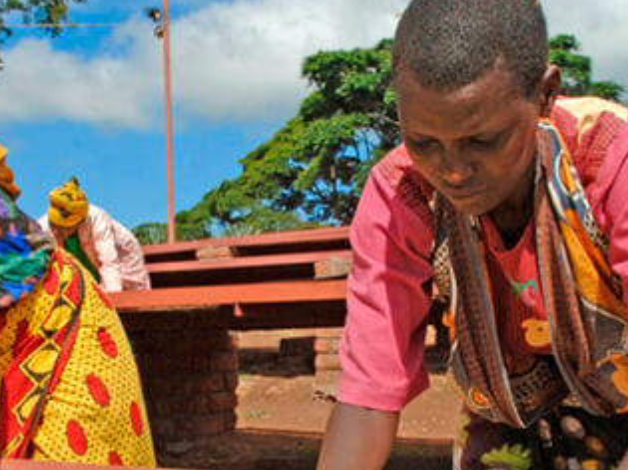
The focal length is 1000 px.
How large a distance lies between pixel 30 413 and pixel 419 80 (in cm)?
150

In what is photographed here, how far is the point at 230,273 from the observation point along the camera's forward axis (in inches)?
213

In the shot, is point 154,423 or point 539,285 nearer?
point 539,285

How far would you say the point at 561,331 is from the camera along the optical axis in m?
1.69

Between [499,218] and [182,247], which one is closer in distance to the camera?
[499,218]

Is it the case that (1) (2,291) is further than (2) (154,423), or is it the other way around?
(2) (154,423)

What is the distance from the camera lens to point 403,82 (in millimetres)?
1361

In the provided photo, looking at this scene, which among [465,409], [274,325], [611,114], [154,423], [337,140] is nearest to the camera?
[611,114]

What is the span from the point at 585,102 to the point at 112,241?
340 centimetres

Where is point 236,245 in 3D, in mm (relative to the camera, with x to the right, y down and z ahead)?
(-480, 70, 6143)

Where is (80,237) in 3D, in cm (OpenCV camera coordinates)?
(-110, 1, 465)

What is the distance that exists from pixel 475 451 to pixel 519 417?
25 cm

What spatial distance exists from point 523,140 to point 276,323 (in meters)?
3.37

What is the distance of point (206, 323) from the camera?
4849mm

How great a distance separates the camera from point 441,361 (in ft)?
25.1

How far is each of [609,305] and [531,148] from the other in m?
0.35

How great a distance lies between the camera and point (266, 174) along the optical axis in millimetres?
26168

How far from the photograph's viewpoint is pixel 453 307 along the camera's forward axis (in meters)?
1.79

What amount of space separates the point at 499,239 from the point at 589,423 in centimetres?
49

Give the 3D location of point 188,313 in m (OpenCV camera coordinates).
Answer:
(-0.60, 0.38, 4.75)

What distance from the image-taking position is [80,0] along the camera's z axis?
18.5 metres

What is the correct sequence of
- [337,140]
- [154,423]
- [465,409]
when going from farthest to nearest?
1. [337,140]
2. [154,423]
3. [465,409]

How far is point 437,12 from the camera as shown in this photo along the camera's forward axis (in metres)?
1.36
